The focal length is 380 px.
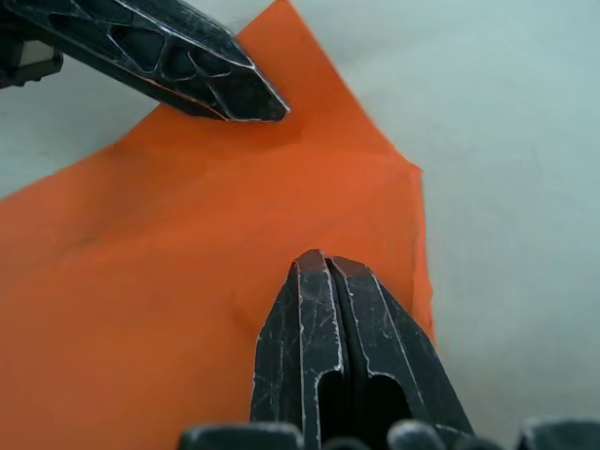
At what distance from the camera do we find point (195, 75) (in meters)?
0.107

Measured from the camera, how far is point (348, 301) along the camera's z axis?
7.1cm

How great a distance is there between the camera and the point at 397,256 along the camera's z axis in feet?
0.349

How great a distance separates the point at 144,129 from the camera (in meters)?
0.132

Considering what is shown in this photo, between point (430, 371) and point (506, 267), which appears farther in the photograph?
point (506, 267)

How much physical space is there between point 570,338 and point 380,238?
0.053 m

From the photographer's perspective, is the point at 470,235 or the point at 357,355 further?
the point at 470,235

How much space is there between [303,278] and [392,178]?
59 mm

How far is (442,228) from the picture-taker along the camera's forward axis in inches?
4.39

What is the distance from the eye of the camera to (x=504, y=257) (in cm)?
10.7

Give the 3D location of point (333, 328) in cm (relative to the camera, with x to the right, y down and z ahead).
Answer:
(0.6, 1.8, 6.5)

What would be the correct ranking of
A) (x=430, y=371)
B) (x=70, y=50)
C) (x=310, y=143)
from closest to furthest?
(x=430, y=371)
(x=70, y=50)
(x=310, y=143)

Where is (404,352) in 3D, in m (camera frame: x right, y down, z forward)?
(0.017, 0.021, 0.062)

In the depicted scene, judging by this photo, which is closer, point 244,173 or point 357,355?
point 357,355

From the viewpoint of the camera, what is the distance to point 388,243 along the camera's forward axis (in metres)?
0.109

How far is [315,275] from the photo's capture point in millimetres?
77

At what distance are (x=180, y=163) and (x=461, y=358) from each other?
0.333ft

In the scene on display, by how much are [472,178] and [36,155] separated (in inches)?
5.78

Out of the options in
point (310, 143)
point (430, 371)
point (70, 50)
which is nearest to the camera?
point (430, 371)

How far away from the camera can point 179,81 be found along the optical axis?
4.22 inches

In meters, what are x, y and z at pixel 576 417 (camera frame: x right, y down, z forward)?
(0.060, 0.042, 0.083)

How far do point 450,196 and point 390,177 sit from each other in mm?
20

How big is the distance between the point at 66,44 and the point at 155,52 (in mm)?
23
